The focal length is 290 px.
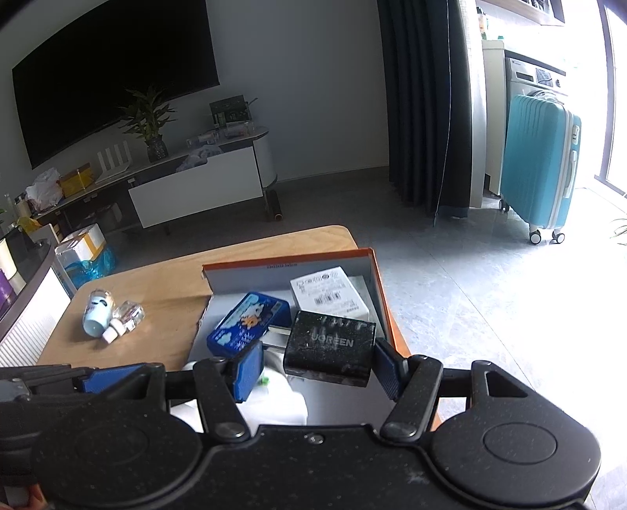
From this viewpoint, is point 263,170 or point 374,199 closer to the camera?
point 263,170

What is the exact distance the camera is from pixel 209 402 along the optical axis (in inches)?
2.61

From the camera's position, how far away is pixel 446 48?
29.04 inches

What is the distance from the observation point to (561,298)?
75.6cm

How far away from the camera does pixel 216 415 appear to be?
0.06m

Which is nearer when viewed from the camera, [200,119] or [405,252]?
[405,252]

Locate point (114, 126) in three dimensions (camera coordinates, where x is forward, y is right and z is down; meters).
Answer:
(1.181, -1.131, -0.841)

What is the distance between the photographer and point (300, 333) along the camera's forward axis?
0.435ft

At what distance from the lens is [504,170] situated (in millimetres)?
1157

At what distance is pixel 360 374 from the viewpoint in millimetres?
119

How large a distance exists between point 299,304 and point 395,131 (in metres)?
1.39

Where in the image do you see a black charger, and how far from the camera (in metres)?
(331,347), 0.127 metres

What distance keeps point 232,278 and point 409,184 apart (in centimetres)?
118.6

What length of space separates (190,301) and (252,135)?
1052mm

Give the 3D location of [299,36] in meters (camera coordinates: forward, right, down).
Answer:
(1.124, -0.084, -1.233)

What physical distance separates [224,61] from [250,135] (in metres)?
0.50

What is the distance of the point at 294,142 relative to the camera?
59.27 inches

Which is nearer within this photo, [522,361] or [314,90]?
[522,361]
